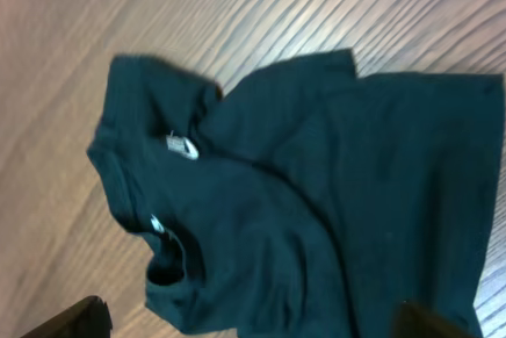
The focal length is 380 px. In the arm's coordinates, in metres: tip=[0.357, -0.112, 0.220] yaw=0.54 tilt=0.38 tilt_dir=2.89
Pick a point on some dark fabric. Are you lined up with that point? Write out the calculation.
Dark fabric: at (325, 211)
Where the gripper would land: (324, 180)
Offset right in the image ≈ 0.002 m
Offset up in the image ≈ -0.027 m
Image right, in the arm's axes = (cos(yaw), sin(yaw)) = (cos(0.54), sin(0.54)) = (0.858, 0.514)
Image up, in the arm's axes = (-sin(yaw), cos(yaw)) = (-0.514, 0.858)
Move = offset right × image right + offset up × image up = 0.002 × (0.858, 0.514) + (-0.027) × (-0.514, 0.858) = (0.016, -0.022) m
Goal = tip + move = (0.357, -0.112) + (0.016, -0.022) = (0.373, -0.134) m
Length of the move = √(0.016² + (-0.022)²) = 0.027 m
Lined up (within 0.02 m)? 0.027 ≥ 0.02, so no
